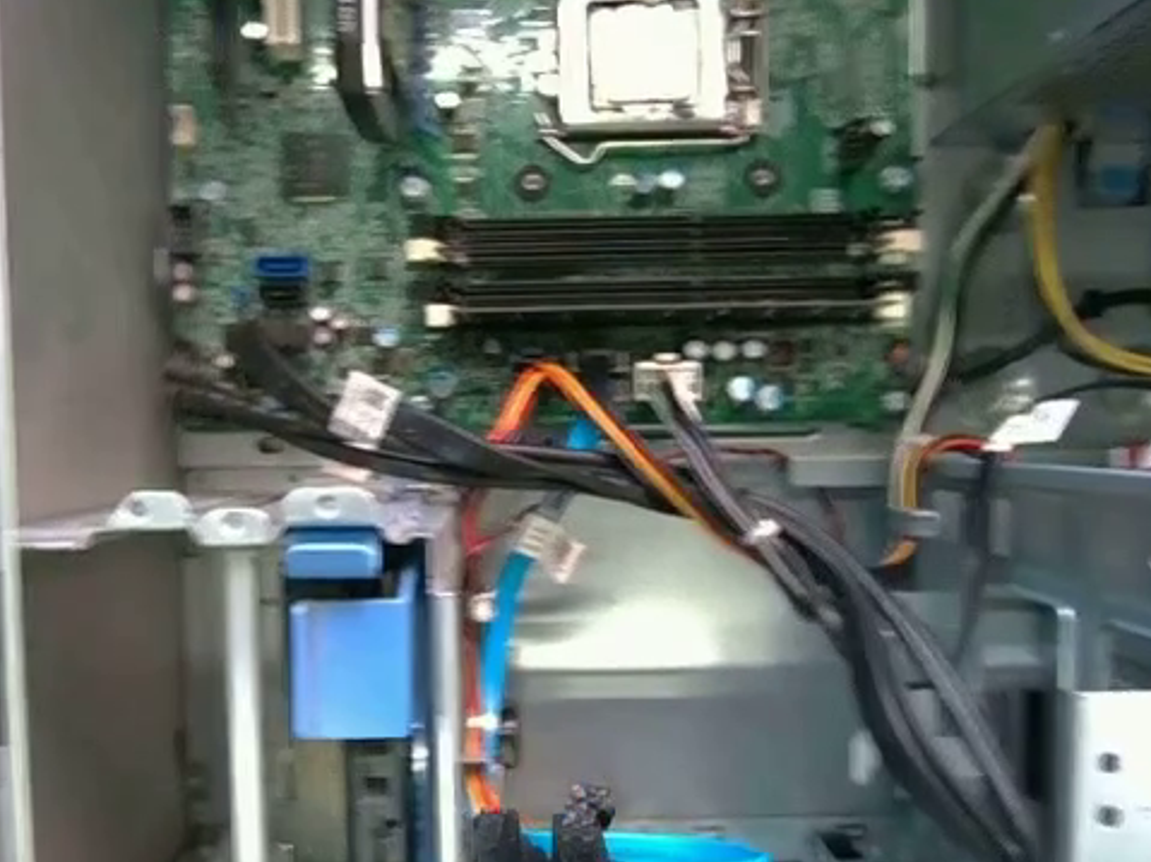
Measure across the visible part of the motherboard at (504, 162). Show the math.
Actual size ≈ 24.3 cm
Edge pixels: (174, 162), (914, 162)
Apparent size = 914 - 174 = 740 px
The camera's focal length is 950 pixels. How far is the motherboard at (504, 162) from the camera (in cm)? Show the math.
Depth = focal length · actual size / apparent size = 950 · 24.3 / 740 = 31.2 cm
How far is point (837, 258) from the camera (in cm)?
30.5
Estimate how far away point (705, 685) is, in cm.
33.6
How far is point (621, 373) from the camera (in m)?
0.303
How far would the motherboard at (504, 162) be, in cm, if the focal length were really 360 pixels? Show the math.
Depth = focal length · actual size / apparent size = 360 · 24.3 / 740 = 11.8 cm
